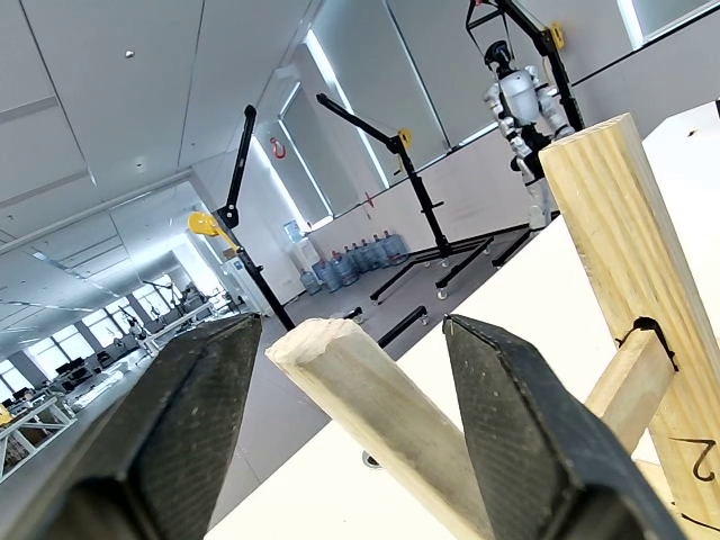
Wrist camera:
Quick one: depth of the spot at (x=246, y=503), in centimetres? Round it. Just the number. 43
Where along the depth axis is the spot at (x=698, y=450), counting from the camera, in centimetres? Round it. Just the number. 17
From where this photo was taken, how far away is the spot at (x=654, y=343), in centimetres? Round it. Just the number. 16
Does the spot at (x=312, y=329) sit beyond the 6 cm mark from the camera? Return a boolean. true
